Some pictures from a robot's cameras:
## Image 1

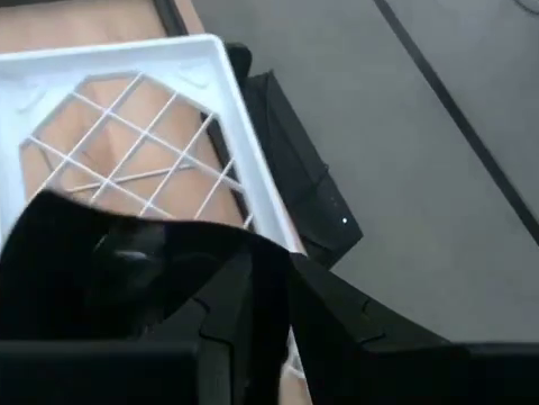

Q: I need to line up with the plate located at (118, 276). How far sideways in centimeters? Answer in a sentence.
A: In the left-right direction, the plate located at (118, 276) is displaced from the claw by 5.3 centimetres to the left.
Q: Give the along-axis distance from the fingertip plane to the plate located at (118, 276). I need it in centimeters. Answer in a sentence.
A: In the pointing direction, the distance still to close between the jaws and the plate located at (118, 276) is 1.8 centimetres.
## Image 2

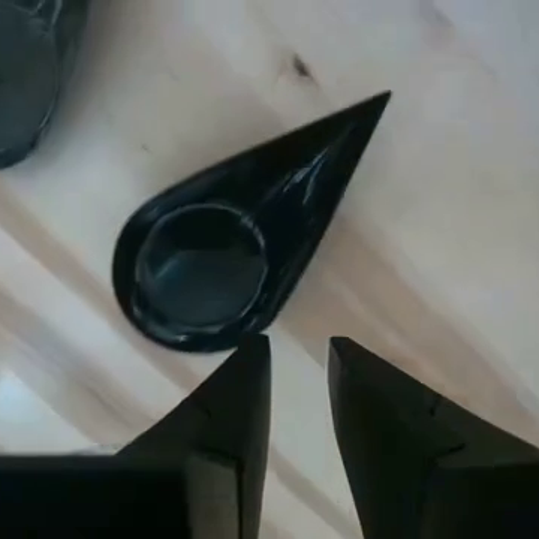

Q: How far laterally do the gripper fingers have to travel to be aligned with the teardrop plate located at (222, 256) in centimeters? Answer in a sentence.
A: With respect to the gripper tips, the lateral displacement of the teardrop plate located at (222, 256) is 2.0 centimetres to the left.
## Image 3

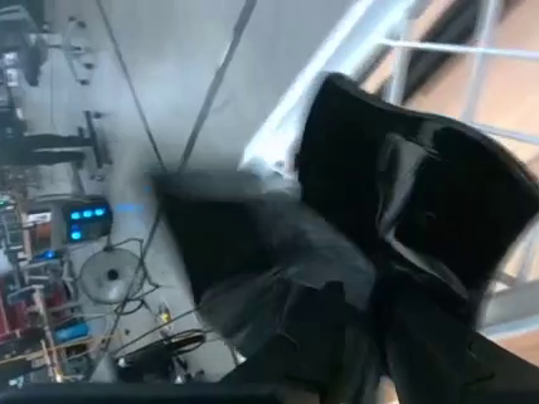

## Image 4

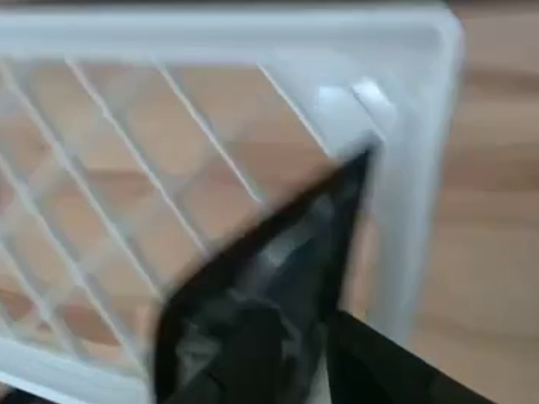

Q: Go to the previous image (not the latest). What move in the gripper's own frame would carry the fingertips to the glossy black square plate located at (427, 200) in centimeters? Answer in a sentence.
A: To land the fingertips on the glossy black square plate located at (427, 200), translate the gripper 1.5 centimetres to the right, 2.6 centimetres up and 0.5 centimetres forward.
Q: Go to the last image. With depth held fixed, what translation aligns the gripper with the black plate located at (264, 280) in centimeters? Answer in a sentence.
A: For the TCP to aim directly at the black plate located at (264, 280), the required in-plane correction is 0.9 centimetres to the left and 0.7 centimetres up.
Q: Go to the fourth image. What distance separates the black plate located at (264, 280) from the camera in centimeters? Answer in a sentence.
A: The range from the camera to the black plate located at (264, 280) is 11.9 centimetres.
